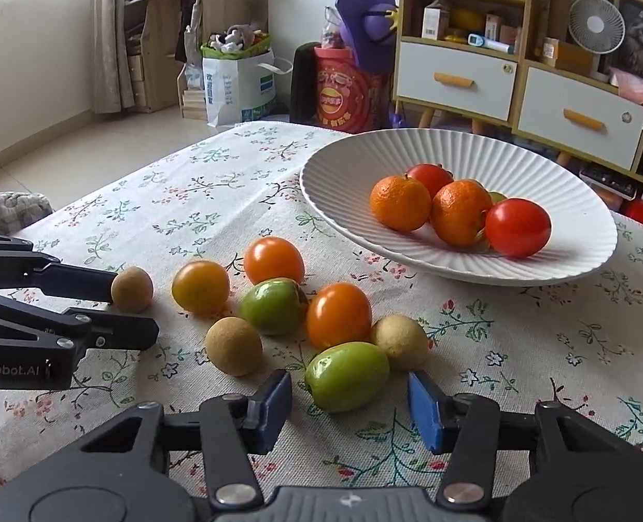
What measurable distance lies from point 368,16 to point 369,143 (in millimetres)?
1046

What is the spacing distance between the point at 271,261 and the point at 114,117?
7.525ft

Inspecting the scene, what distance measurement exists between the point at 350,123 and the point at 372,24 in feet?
1.23

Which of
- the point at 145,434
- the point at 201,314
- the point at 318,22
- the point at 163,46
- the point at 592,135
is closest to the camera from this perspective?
the point at 145,434

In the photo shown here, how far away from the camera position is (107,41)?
1609mm

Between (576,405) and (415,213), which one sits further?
(415,213)

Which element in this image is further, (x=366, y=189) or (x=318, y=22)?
(x=318, y=22)

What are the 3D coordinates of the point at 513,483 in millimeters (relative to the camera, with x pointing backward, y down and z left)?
(-117, 85, -73)

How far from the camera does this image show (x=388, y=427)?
0.465 ft

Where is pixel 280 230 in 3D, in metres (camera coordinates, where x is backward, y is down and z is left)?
(-0.261, -0.021, 0.028)

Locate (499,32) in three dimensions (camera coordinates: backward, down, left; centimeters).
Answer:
(-94.0, -71.6, -52.4)

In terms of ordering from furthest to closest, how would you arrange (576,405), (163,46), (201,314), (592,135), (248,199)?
(163,46), (592,135), (248,199), (201,314), (576,405)

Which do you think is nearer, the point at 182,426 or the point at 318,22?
the point at 182,426

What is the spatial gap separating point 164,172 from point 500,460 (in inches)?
14.54

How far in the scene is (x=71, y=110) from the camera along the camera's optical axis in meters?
1.79

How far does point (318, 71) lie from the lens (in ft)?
4.18

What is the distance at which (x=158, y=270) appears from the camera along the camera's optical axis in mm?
232

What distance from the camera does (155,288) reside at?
21.8 cm

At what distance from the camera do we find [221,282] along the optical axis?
19.4cm

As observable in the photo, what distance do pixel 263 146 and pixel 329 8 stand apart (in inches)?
44.44

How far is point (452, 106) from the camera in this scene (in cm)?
103.6

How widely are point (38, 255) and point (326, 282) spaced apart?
164 mm

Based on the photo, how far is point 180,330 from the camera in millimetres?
189
